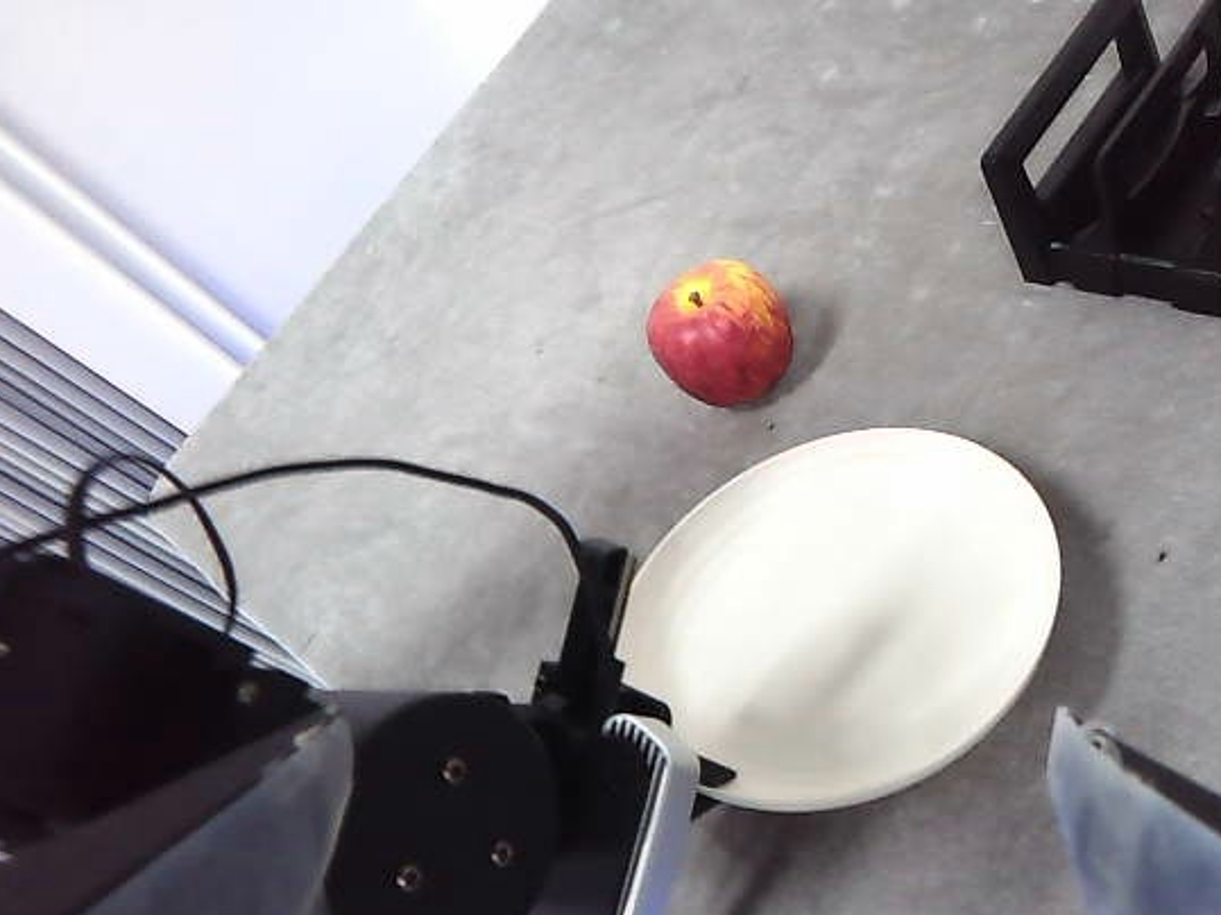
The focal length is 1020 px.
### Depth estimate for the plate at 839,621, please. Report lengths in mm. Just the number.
448

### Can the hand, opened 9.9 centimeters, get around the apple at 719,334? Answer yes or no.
yes

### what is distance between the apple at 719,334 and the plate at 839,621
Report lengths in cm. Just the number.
16.5

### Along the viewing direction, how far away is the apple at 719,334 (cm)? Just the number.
51.7

